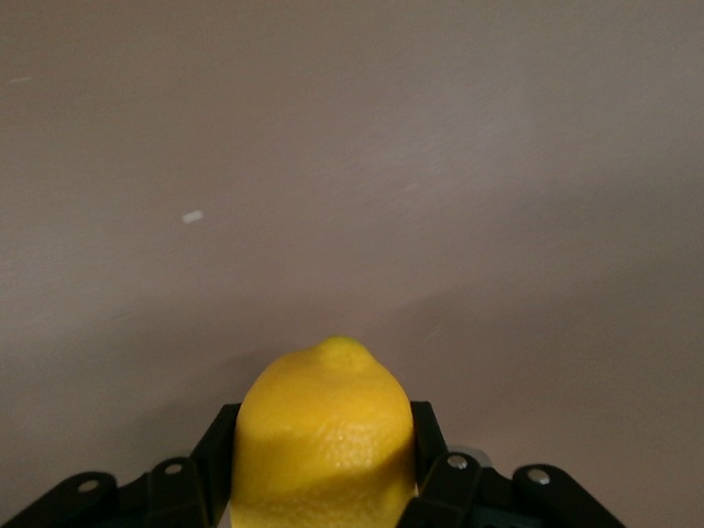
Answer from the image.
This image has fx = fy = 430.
which is deeper the spot at pixel [465, 251] or the spot at pixel [371, 493]
Use a full sentence. Comparing the spot at pixel [465, 251] with the spot at pixel [371, 493], the object at greater depth is the spot at pixel [465, 251].
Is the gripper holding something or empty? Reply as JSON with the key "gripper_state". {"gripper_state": "holding something"}
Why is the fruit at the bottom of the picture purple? The fruit isn't purple; it is yellow.
Please report the distance between the lens and the spot at pixel [100, 458]. No need to be exact. Use a full sentence. From where the picture was taken, the spot at pixel [100, 458] is about 9 in away.
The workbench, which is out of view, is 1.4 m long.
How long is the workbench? The workbench is 1.4 m long.
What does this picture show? A yellow lemon sits between two black gripper fingers in front of a plain greyish-brown surface.
The spot at pixel [371, 493] is how far from the spot at pixel [100, 458]? No need to be exact. Use a full sentence. The actual distance between the spot at pixel [100, 458] and the spot at pixel [371, 493] is close to 7 in.
